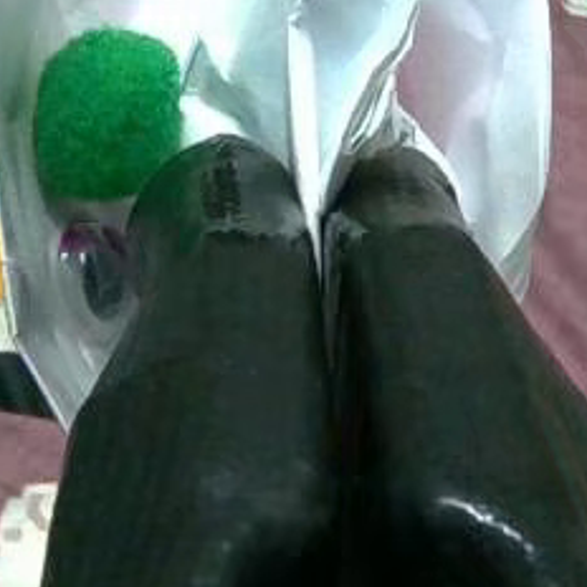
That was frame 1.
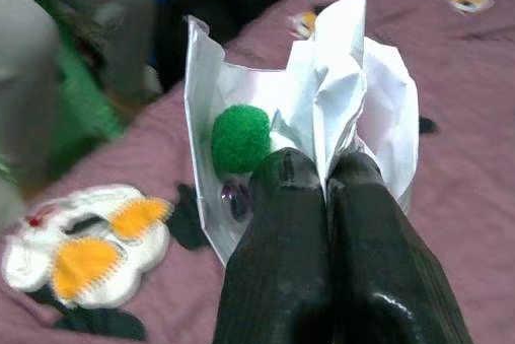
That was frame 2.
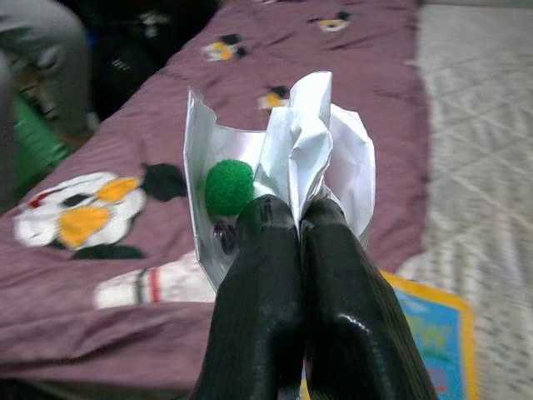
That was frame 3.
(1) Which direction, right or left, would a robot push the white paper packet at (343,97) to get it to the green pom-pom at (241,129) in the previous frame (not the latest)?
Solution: Left
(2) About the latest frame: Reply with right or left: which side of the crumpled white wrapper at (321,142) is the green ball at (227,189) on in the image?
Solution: Left
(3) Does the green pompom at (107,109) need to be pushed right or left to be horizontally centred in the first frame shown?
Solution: Right
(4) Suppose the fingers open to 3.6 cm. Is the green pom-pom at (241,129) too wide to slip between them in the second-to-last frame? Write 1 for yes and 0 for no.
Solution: 0
